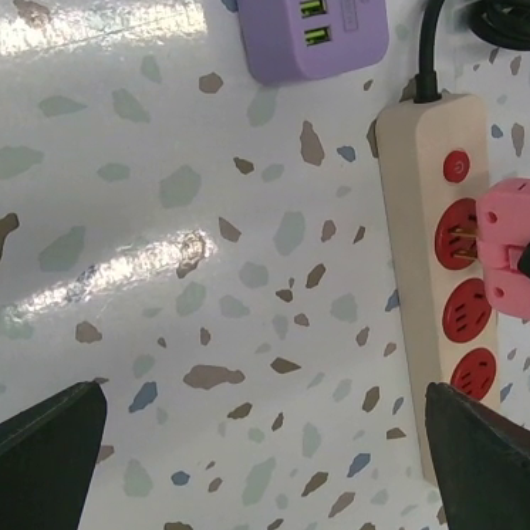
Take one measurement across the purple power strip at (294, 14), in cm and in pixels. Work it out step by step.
Real size ~ 5.6 cm
Edge pixels: (241, 20), (383, 5)
Size in pixels = sqrt((383 - 241)**2 + (20 - 5)**2) = 143 px
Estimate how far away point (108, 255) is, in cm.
21.4
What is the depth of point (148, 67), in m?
0.203
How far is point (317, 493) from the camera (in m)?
0.319
